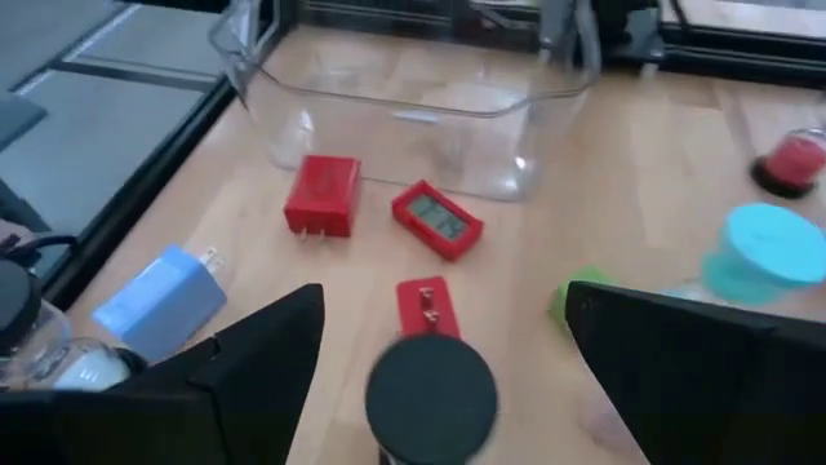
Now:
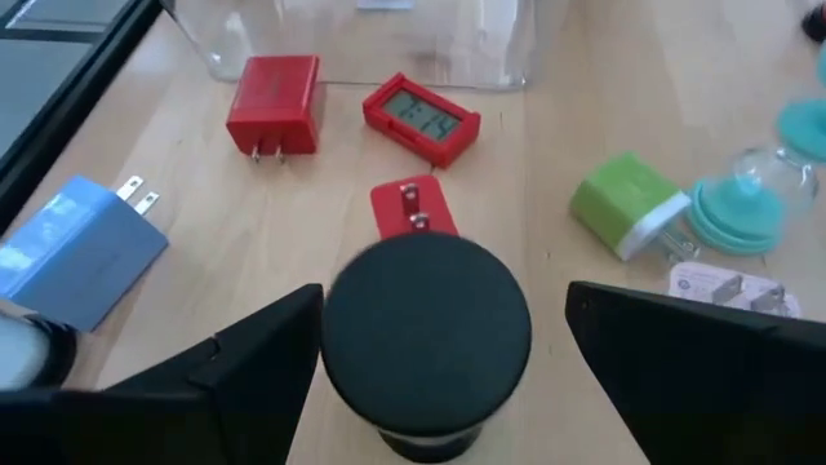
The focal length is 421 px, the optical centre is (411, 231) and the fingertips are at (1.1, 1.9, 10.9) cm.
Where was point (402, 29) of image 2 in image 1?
[427, 139]
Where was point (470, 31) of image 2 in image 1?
[482, 148]
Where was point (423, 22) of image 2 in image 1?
[445, 135]
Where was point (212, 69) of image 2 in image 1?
[273, 156]
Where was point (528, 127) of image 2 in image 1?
[522, 235]
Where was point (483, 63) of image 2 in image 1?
[490, 177]
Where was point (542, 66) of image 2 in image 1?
[539, 184]
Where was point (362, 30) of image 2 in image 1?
[396, 136]
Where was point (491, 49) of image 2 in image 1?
[497, 165]
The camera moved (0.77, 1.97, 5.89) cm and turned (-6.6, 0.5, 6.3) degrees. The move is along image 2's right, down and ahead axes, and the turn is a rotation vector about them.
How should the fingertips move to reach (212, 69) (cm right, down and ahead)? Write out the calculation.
Match in image 1: (273, 156)
Lens distortion: small
Without the rotation = (273, 156) rotated by (6.6, -0.5, -6.3) degrees = (255, 121)
Shift in y = 121 - 69 = 52 px
Pixels from centre = 121 - 231 = -110 px
Depth = (focal length * move down - pixels from centre * move ahead) / shift = (421 * 1.97 - (-110) * 5.89) / 52 = (829.37 - (-647.9)) / 52 = 1477.27 / 52 = 28.4 cm
Right of the camera ≈ -13.6 cm
Down from the camera ≈ -11.1 cm
Offset = (right, down, depth) - fingertips = (-13.6, -11.1, 28.4) - (1.1, 1.9, 10.9) = (-14.7, -13.0, 17.5) cm
Between the fingers? no
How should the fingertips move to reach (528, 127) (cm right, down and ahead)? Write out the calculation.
Match in image 1: (522, 235)
Lens distortion: small
Without the rotation = (522, 235) rotated by (6.6, -0.5, -6.3) degrees = (516, 174)
Shift in y = 174 - 127 = 47 px
Pixels from centre = 174 - 231 = -57 px
Depth = (focal length * move down - pixels from centre * move ahead) / shift = (421 * 1.97 - (-57) * 5.89) / 47 = (829.37 - (-335.73)) / 47 = 1165.1 / 47 = 24.8 cm
Right of the camera = (x - centre x) * depth / focal length = (528 - 411) * 24.8 / 421 = 6.9 cm
Down from the camera = (y - centre y) * depth / focal length = (127 - 231) * 24.8 / 421 = -6.1 cm
Offset = (right, down, depth) - fingertips = (6.9, -6.1, 24.8) - (1.1, 1.9, 10.9) = (5.8, -8.0, 13.9) cm
Between the fingers? no
